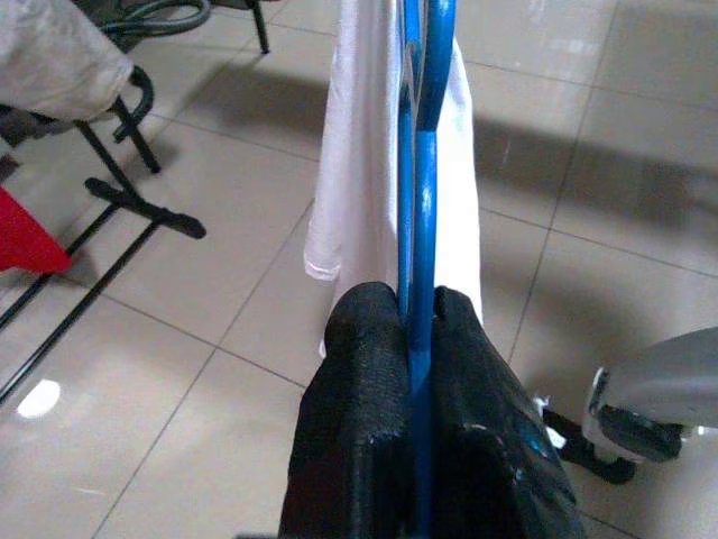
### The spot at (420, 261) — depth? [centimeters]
I'd say 7.4 centimeters.

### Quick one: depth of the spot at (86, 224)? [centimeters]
Somewhere near 107.8 centimeters.

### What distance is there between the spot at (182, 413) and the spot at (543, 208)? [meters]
I get 0.893 meters.

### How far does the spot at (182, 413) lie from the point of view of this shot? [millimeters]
843 millimeters, roughly.

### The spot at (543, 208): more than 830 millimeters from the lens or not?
yes

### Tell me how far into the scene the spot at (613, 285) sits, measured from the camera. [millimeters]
Around 947 millimeters.

